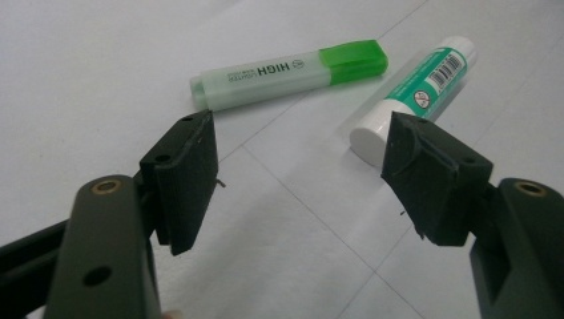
the green highlighter width, estimated (inches): 0.8
the glue stick located at x=417, y=93 to the green highlighter located at x=286, y=73 straight line (inches): 2.8
the green highlighter long side (inches): 4.7
